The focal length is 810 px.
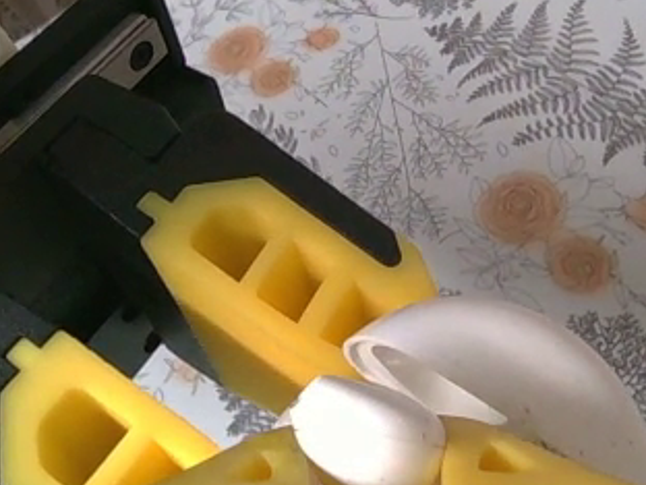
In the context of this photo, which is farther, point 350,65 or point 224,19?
point 224,19

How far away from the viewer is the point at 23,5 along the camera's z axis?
64.6cm

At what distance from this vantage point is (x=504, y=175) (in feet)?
1.284

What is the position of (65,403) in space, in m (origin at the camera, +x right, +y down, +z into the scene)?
(-0.034, 0.021, 0.111)

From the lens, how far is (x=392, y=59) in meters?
0.456

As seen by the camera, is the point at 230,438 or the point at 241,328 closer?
the point at 241,328

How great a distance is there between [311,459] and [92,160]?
6.3 centimetres

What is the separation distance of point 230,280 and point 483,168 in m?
0.294

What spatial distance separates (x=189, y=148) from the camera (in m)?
0.126

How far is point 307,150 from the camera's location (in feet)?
1.438

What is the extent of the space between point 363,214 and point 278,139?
12.88 inches

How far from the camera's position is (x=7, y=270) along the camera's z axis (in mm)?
131

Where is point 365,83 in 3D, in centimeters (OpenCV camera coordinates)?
(2.4, -9.0, 45.1)

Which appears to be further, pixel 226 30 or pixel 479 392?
pixel 226 30

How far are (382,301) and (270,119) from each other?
347mm

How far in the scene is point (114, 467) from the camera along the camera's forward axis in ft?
0.357

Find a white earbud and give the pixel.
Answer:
[367, 434]

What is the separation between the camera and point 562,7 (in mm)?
437
